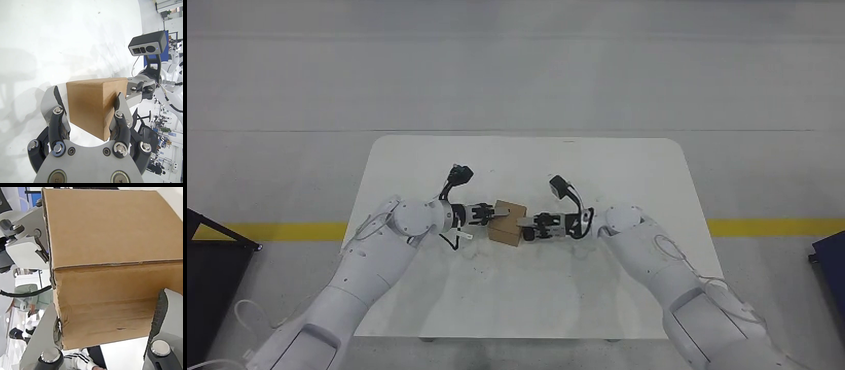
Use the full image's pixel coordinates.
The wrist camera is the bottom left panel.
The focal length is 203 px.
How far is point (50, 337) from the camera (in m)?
0.099
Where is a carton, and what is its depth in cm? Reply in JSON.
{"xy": [125, 233], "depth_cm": 10.2}
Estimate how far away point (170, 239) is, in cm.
10.6
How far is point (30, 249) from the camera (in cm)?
18.0
